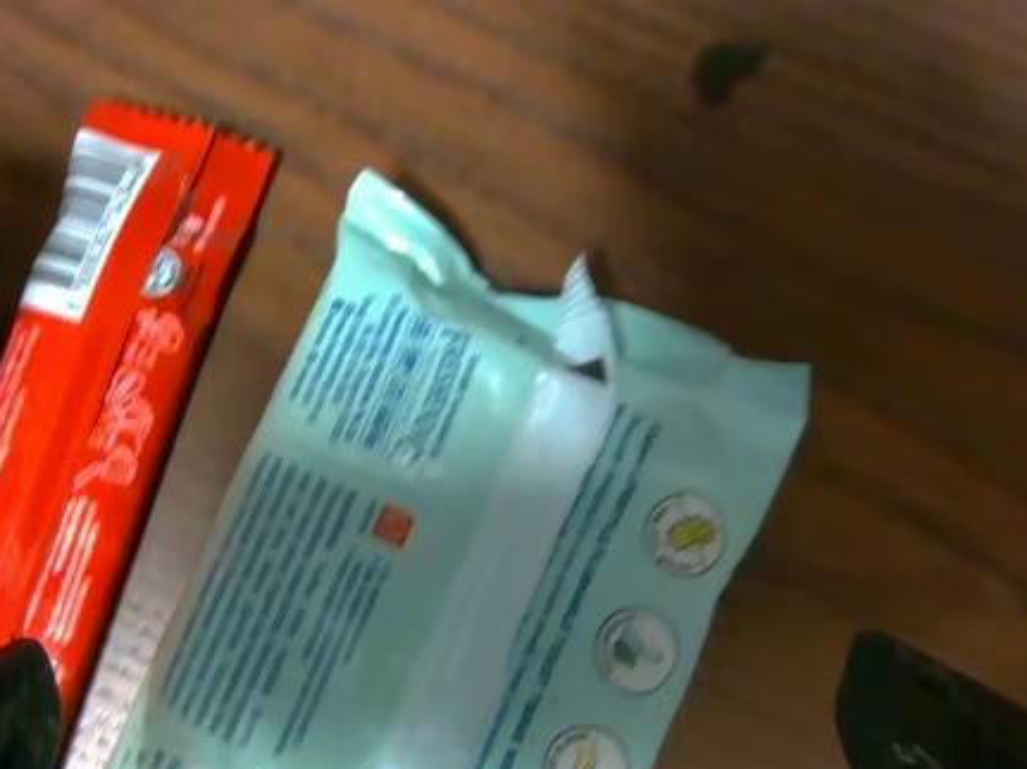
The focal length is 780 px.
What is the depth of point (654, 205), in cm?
14.1
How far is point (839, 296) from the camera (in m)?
0.140
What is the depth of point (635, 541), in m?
0.115
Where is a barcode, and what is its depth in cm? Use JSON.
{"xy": [113, 165], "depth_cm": 13.1}
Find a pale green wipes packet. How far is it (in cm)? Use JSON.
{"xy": [515, 463], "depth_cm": 11.5}
